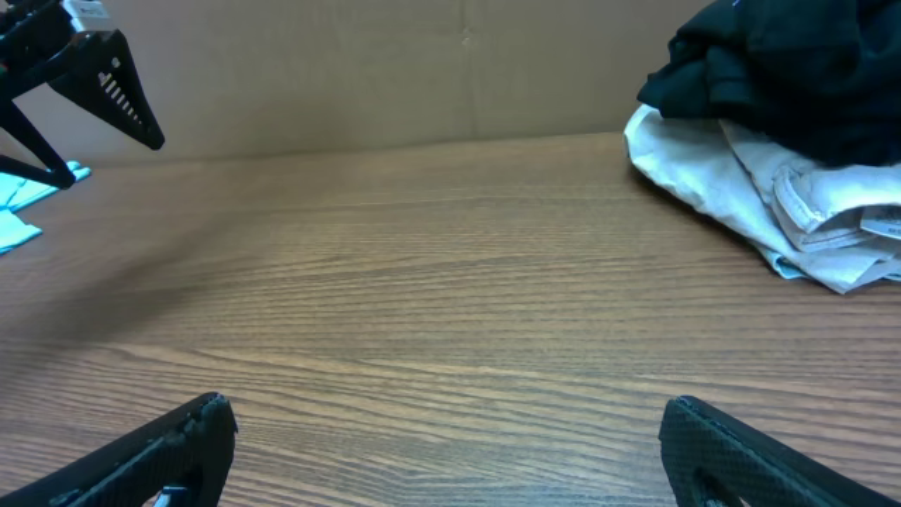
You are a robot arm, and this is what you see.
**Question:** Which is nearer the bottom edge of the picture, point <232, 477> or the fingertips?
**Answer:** point <232, 477>

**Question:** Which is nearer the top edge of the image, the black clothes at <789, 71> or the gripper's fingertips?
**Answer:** the black clothes at <789, 71>

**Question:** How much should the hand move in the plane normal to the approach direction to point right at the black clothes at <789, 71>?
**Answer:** right 21.1 cm, up 5.7 cm

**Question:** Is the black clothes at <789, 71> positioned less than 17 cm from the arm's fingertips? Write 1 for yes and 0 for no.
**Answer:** 0

